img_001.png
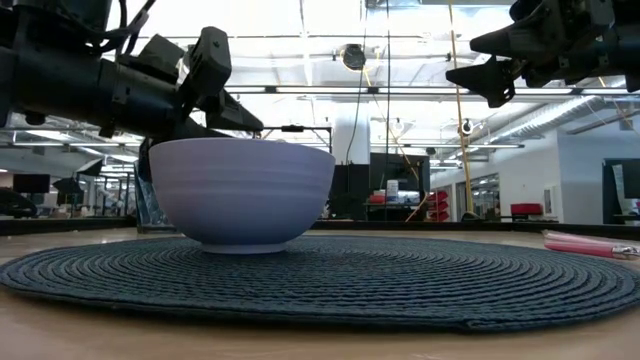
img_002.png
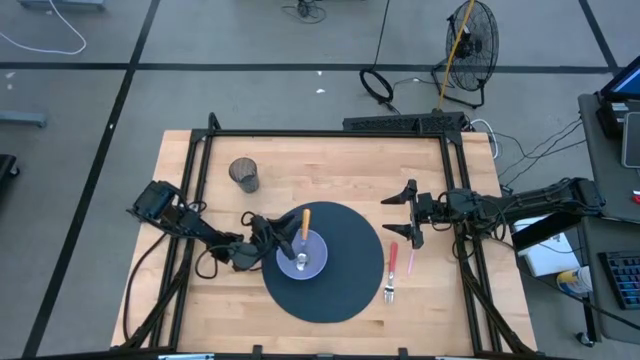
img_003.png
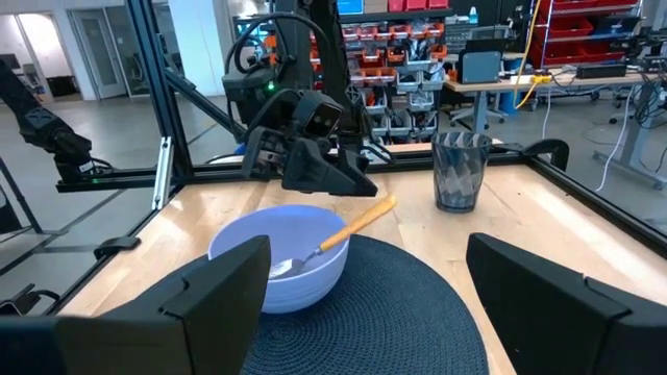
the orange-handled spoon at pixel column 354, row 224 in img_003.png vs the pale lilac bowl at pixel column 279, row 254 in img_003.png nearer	the orange-handled spoon
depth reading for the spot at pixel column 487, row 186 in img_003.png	62 cm
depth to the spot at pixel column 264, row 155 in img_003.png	35 cm
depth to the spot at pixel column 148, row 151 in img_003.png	321 cm
